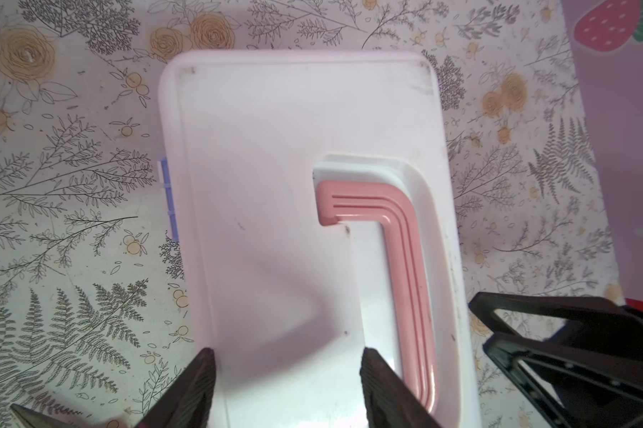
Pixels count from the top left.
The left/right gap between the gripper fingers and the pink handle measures 2.8 cm to the right.
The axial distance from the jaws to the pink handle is 4.3 cm.
